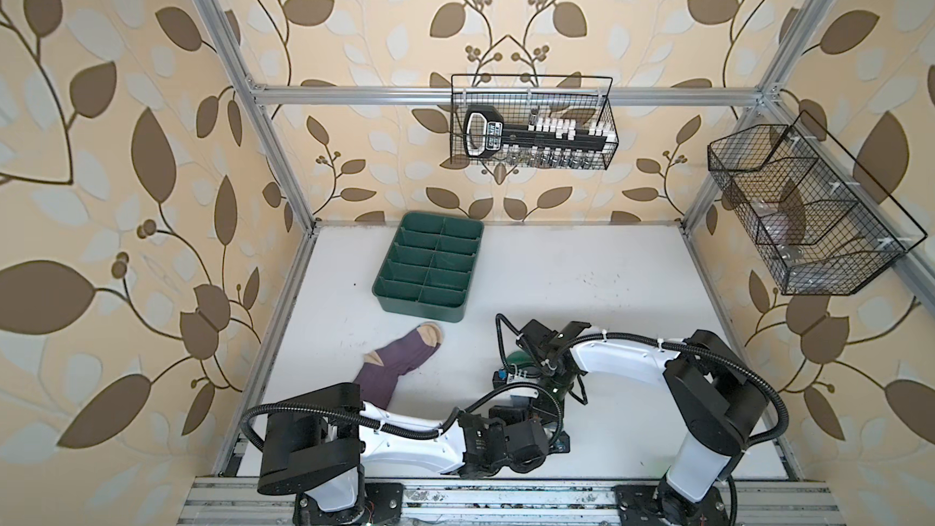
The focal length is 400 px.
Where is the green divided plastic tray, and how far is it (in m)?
(427, 267), 1.038 m
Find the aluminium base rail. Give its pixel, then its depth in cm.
(217, 522), 73.6 cm
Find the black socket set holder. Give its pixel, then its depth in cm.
(542, 141), 84.7 cm
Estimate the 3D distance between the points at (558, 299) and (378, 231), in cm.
57.5
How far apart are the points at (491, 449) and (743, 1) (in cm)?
97.6
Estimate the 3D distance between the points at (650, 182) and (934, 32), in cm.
57.5
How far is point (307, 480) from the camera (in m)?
0.42
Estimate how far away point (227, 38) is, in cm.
83.8
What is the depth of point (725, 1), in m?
0.80
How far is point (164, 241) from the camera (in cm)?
70.3
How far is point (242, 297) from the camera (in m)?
0.94
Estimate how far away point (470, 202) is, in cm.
120.7
